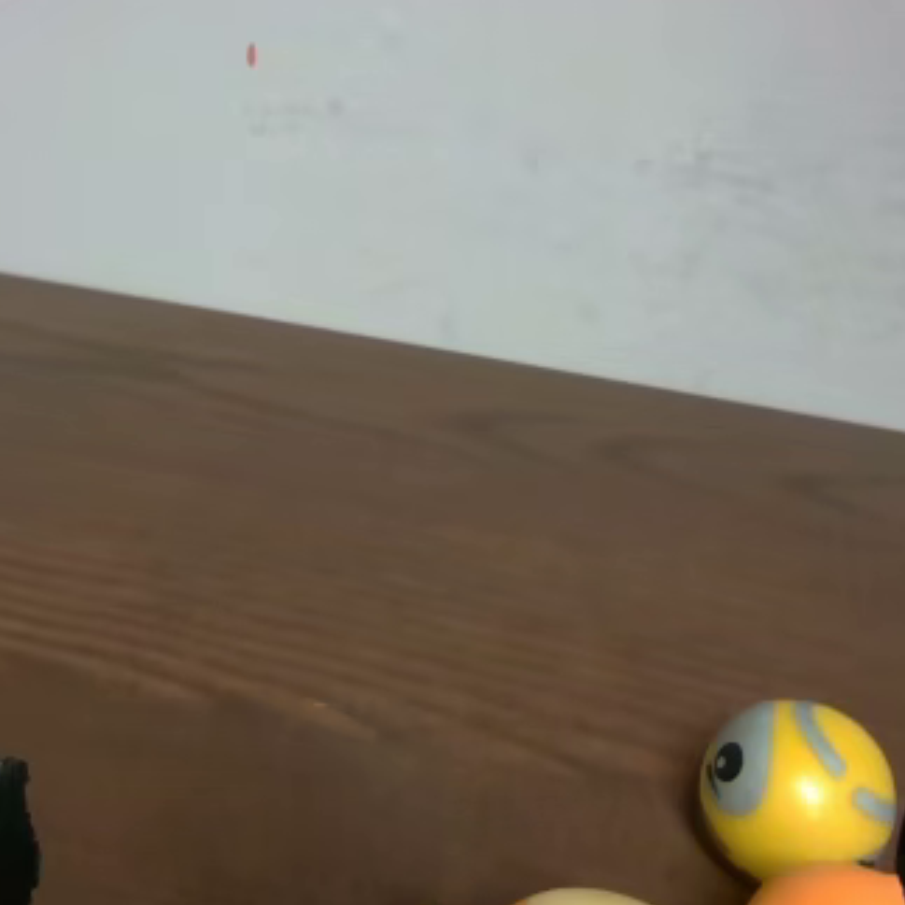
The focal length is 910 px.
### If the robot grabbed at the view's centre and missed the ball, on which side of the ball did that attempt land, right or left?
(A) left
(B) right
(A)

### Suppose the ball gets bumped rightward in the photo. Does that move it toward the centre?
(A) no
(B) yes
(A)

